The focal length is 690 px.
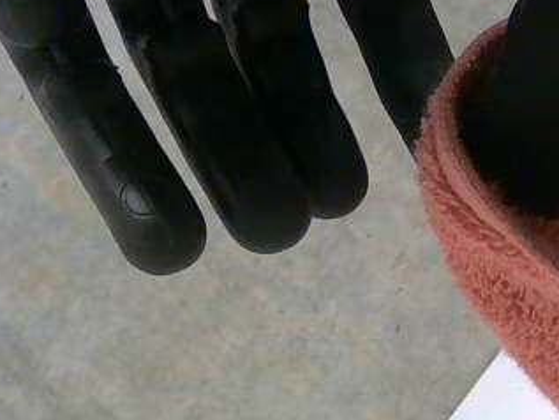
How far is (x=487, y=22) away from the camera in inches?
27.72

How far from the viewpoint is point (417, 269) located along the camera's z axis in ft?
2.264

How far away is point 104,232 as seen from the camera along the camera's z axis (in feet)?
2.227

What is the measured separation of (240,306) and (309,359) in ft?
0.283

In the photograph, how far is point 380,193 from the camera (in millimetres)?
692

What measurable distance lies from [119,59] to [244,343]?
29.9 cm

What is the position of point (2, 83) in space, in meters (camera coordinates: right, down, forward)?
(-0.258, -0.117, 0.682)

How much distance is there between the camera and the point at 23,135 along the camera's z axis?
2.231ft

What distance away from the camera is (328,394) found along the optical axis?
681mm

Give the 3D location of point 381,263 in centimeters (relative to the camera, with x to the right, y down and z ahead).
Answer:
(10.3, 5.4, 68.9)

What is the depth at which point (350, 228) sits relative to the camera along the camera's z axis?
68.9 centimetres

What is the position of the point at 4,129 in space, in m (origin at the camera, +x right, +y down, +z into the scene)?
(-0.257, -0.074, 0.680)

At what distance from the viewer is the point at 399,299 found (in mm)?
688

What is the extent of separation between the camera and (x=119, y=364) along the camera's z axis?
2.213 ft
